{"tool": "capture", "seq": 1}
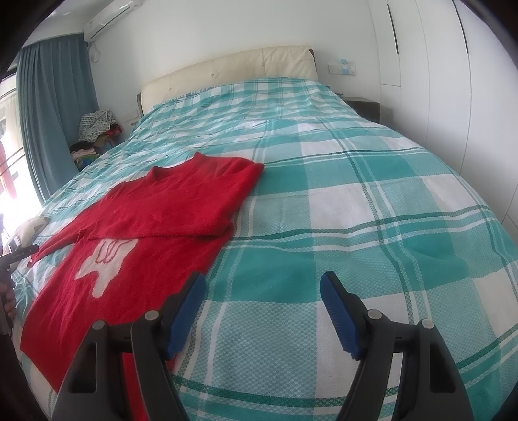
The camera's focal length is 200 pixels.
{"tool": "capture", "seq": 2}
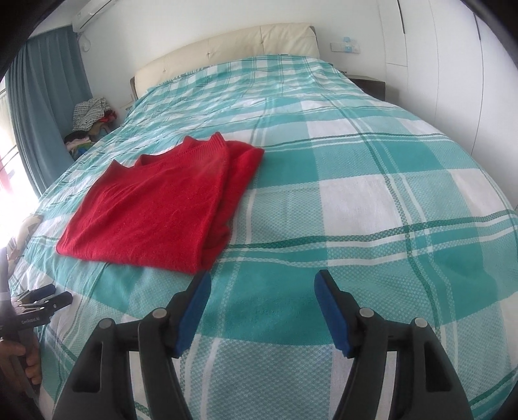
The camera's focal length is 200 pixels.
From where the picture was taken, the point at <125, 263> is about 17.4 centimeters away.
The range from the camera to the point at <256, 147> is 27.8 centimeters.
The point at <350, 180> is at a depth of 19.8 centimeters.
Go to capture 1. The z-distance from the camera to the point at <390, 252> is 16.2 centimeters.
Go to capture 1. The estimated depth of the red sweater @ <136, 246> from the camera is 22.3 centimeters.
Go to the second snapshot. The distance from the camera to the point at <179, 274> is 16.0 centimeters.
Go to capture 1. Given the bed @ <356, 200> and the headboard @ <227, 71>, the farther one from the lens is the headboard.
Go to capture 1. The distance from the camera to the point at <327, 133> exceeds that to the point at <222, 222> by 15.5 centimeters.
